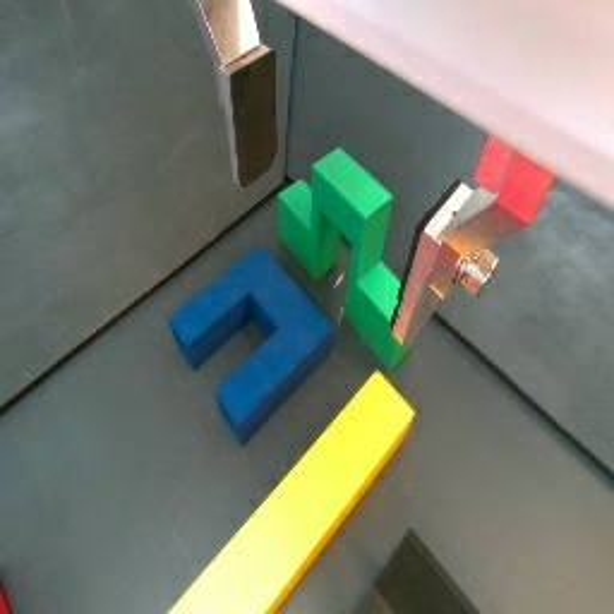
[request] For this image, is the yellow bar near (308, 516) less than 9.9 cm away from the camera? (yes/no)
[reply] no
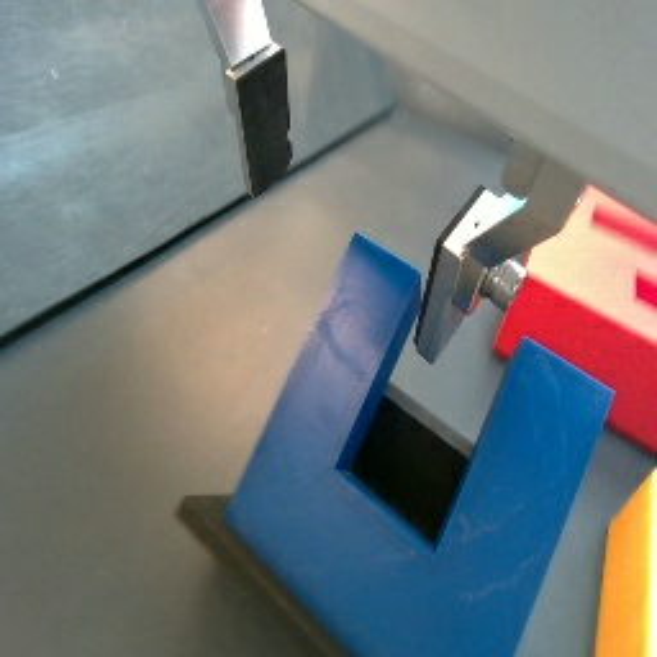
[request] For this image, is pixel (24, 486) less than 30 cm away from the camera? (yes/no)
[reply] yes
